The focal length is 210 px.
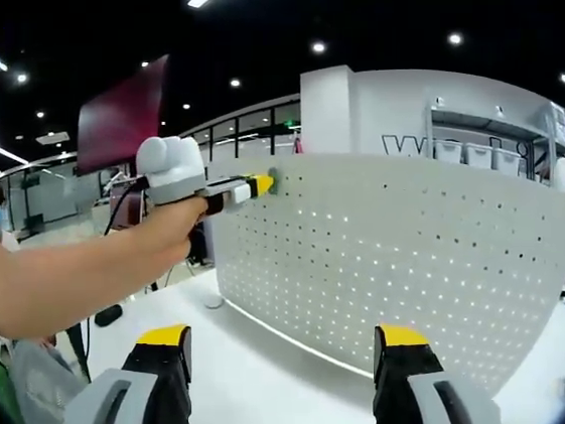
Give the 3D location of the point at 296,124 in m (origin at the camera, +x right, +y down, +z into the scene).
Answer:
(0.254, -1.600, 3.642)

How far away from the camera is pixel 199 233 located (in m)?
2.525

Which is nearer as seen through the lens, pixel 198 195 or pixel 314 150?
pixel 198 195

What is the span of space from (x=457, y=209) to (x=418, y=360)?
0.207 meters

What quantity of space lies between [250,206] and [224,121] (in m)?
4.996

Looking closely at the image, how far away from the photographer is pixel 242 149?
14.873ft

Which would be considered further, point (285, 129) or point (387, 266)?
point (285, 129)

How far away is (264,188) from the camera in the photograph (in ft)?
1.031

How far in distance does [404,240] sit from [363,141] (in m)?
2.654

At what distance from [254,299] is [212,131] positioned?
509.4 cm

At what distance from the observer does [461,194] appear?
0.180 meters

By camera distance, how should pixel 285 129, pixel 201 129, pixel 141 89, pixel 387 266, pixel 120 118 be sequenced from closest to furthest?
pixel 387 266
pixel 141 89
pixel 120 118
pixel 285 129
pixel 201 129

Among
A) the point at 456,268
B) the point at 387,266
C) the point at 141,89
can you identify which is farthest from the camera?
the point at 141,89

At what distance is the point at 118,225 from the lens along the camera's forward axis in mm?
735

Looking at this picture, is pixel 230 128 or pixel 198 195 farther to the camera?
pixel 230 128

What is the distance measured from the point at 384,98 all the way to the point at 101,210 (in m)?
4.778

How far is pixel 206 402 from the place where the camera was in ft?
0.746

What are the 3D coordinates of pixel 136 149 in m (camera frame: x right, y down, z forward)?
(-0.468, -0.212, 0.549)

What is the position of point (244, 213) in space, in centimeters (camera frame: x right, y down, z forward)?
(-7.6, 0.2, 42.0)

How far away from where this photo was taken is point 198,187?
225mm

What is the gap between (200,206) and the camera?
23.2cm

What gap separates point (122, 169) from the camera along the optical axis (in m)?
4.111

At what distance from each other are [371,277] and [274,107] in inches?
166.25
